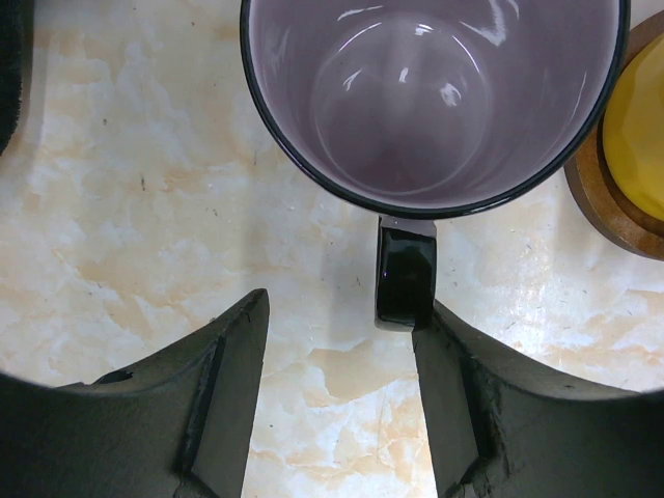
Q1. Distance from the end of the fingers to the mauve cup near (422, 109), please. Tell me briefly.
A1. 9.2 cm away.

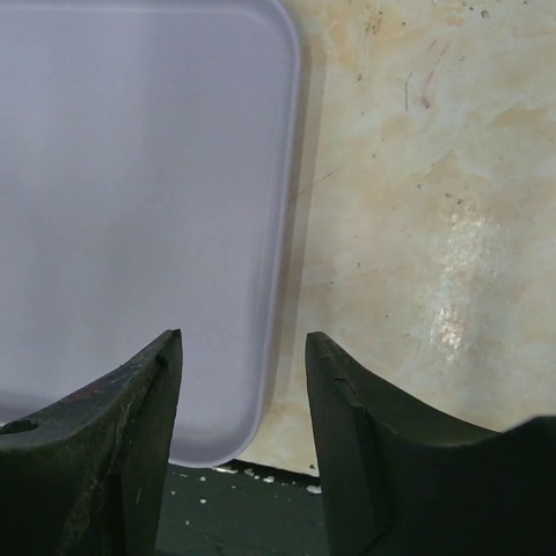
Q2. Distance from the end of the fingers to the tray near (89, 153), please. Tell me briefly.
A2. 13.7 cm away.

